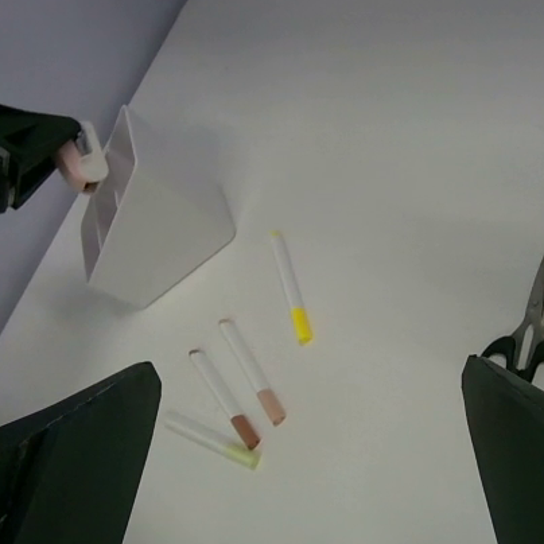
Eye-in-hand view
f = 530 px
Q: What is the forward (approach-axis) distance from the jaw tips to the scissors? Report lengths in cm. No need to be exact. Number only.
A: 11
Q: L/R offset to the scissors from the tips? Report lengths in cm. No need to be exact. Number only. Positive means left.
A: -15
